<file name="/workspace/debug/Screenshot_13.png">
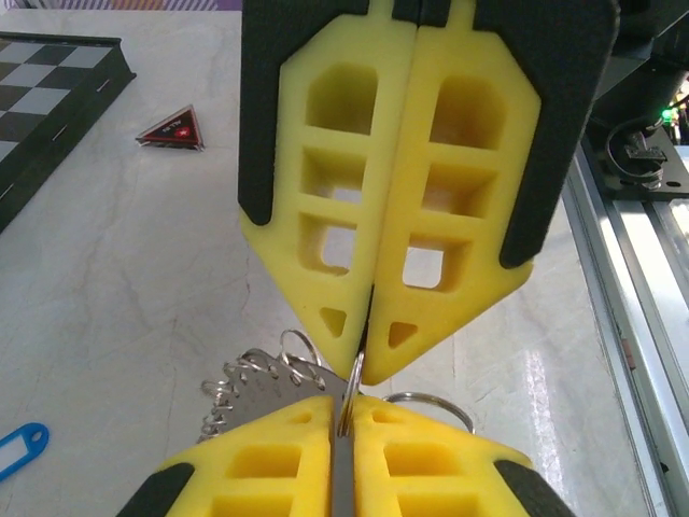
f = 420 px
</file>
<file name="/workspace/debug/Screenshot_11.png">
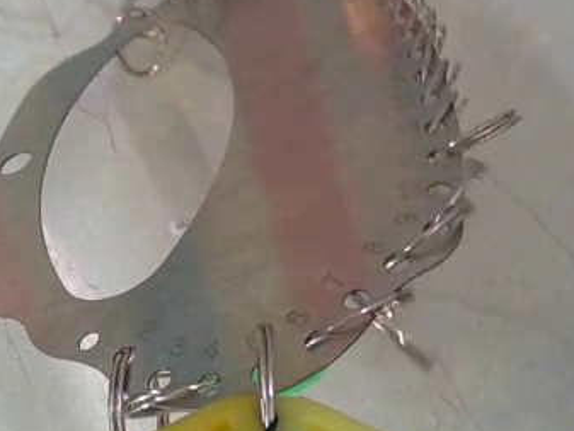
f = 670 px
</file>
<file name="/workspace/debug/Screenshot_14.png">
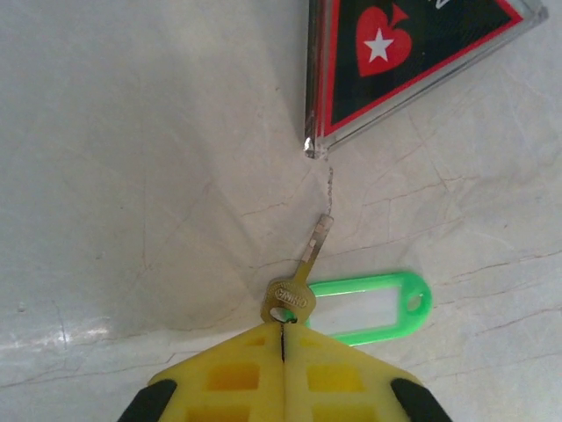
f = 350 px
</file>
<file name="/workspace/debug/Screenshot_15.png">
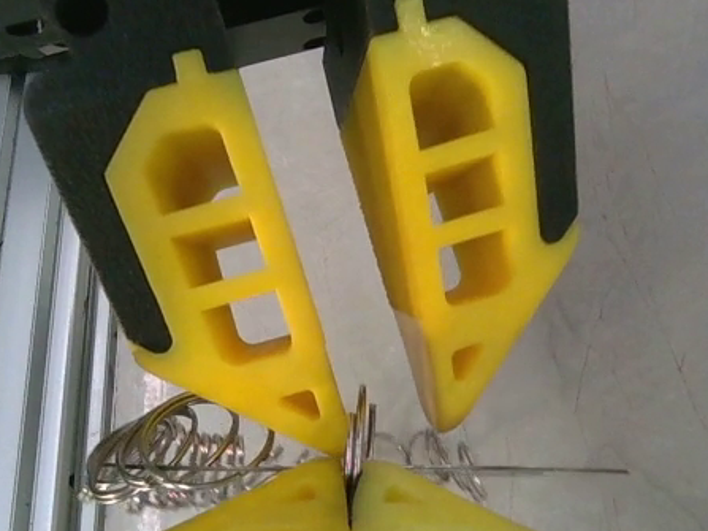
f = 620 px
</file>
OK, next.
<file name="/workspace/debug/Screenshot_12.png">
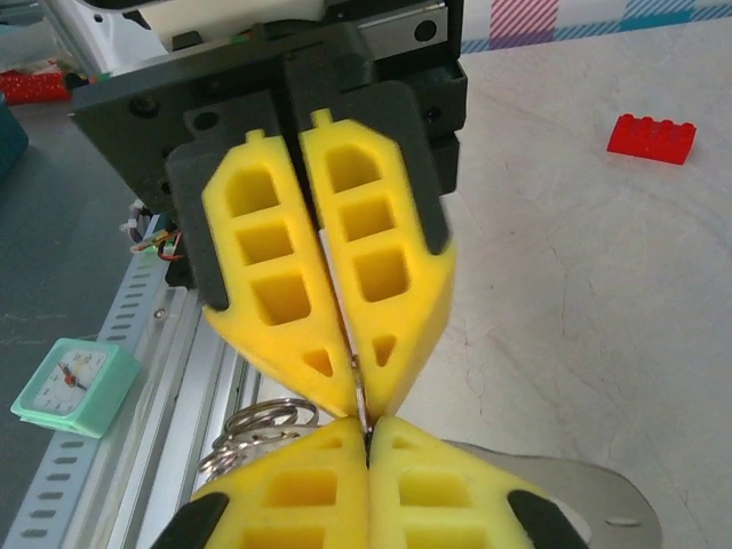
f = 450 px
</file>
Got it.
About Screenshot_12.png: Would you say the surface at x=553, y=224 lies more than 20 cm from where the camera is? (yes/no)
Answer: yes
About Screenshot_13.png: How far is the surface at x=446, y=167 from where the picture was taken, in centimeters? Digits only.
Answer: 6
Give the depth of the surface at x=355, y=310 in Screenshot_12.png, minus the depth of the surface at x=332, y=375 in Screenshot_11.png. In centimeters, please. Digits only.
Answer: -11
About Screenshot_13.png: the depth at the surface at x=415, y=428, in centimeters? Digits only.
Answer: 7
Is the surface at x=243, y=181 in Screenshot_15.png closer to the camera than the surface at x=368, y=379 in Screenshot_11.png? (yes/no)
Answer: yes
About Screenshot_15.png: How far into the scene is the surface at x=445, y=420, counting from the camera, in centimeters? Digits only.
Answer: 10
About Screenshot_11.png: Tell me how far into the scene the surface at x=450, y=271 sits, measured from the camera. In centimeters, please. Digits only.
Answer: 20
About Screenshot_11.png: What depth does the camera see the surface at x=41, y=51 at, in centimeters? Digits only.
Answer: 24
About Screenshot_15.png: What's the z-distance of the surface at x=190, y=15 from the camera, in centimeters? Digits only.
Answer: 8
